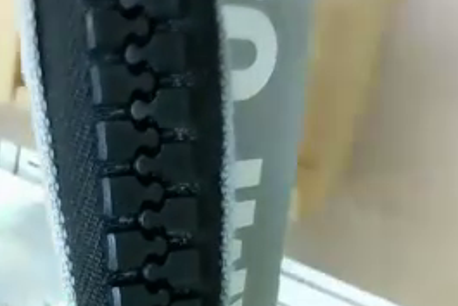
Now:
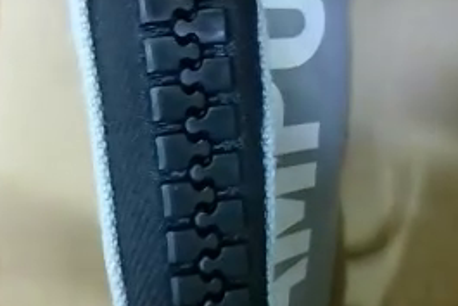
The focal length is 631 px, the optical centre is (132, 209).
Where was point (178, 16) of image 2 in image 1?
moved
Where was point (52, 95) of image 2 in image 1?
out of view
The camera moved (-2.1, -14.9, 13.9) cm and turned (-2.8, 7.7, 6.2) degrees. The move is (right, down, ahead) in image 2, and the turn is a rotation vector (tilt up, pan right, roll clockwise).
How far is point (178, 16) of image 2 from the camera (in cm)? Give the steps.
In image 1: it moved, so can't triangulate
Depth ≈ 9.7 cm
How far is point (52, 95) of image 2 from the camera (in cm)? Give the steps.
In image 1: out of view, so can't triangulate
Depth ≈ 21.9 cm
